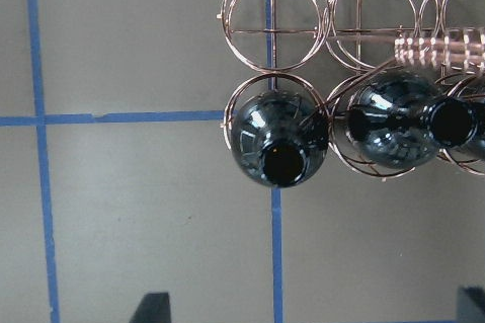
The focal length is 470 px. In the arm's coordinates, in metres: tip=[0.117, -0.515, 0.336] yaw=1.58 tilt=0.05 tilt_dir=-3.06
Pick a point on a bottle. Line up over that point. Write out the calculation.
Bottle: pixel (278, 132)
Going straight down, the gripper lands at: (289, 167)
Gap right in the image ≈ -0.011 m
Gap up in the image ≈ 0.052 m
Image right, in the arm's axes = (cos(yaw), sin(yaw)) = (cos(1.58), sin(1.58)) = (-0.009, 1.000)
Image up, in the arm's axes = (-sin(yaw), cos(yaw)) = (-1.000, -0.009)
Move = gap right * image right + gap up * image up = -0.011 * (-0.009, 1.000) + 0.052 * (-1.000, -0.009) = (-0.052, -0.011) m
Goal = tip + move = (0.117, -0.515) + (-0.052, -0.011) = (0.065, -0.526) m
Distance to move = sqrt((-0.052)^2 + (-0.011)^2) = 0.053 m
Already lined up (within 0.02 m)? 0.053 >= 0.02, so no
